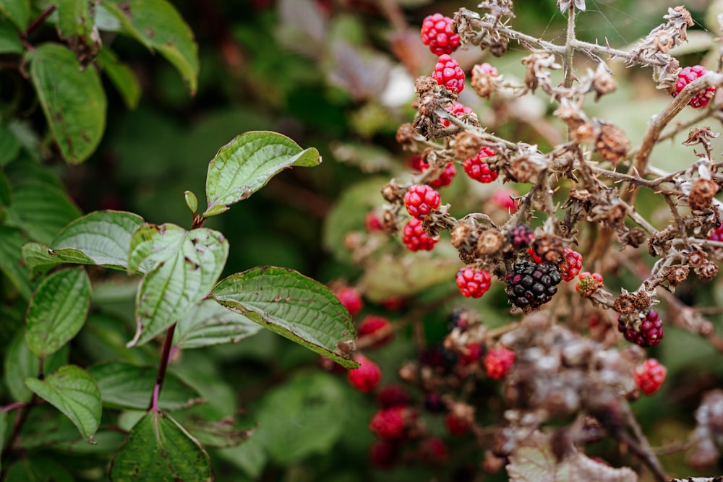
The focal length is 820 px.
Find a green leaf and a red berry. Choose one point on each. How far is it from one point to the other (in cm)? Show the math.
Green leaf: pixel (291, 308), depth ≈ 28.1 cm
Red berry: pixel (689, 79), depth ≈ 28.1 cm
Gap in the image plane ≈ 15.7 cm
Depth gap = 28.1 − 28.1 = 0.0 cm
Distance = √(gap in the image plane² + depth gap²) = √(15.7² + 0.0²) = 15.7 cm
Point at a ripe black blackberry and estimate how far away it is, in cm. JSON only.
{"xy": [531, 284], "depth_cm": 26.9}
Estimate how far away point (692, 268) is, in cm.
27.8
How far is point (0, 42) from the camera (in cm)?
34.5
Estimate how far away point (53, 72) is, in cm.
35.9
